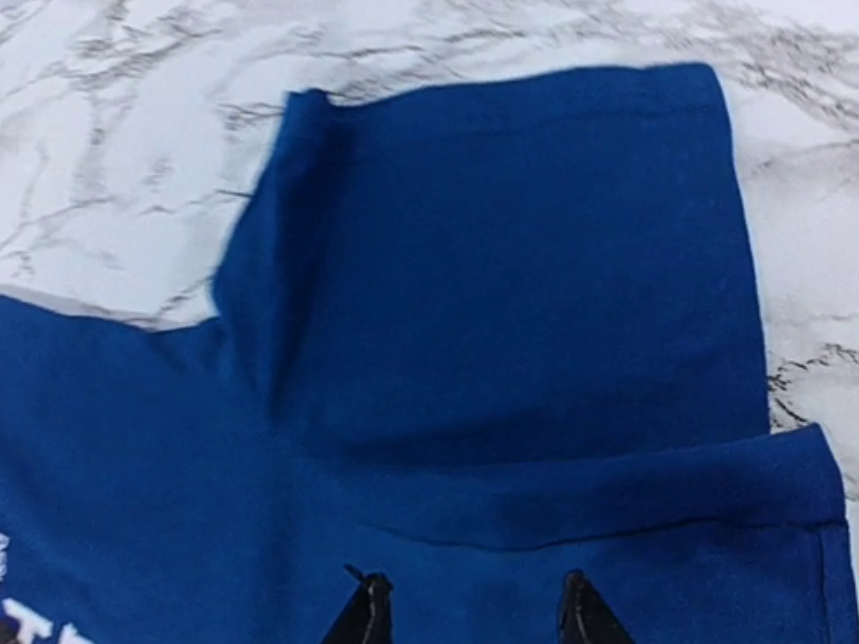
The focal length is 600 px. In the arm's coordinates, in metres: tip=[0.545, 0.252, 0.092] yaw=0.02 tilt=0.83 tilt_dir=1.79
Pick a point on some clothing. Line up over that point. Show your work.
Clothing: pixel (473, 380)
Where the gripper would land: (520, 570)
Gap right in the image ≈ -0.012 m
Gap up in the image ≈ 0.053 m
Image right, in the arm's axes = (cos(yaw), sin(yaw)) = (cos(0.02), sin(0.02)) = (1.000, 0.020)
Image up, in the arm's axes = (-sin(yaw), cos(yaw)) = (-0.020, 1.000)
Move = gap right * image right + gap up * image up = -0.012 * (1.000, 0.020) + 0.053 * (-0.020, 1.000) = (-0.013, 0.053) m
Goal = tip + move = (0.545, 0.252) + (-0.013, 0.053) = (0.532, 0.305) m
Distance to move = sqrt((-0.013)^2 + 0.053^2) = 0.055 m
Lined up to begin with (within 0.02 m)? 0.055 >= 0.02, so no
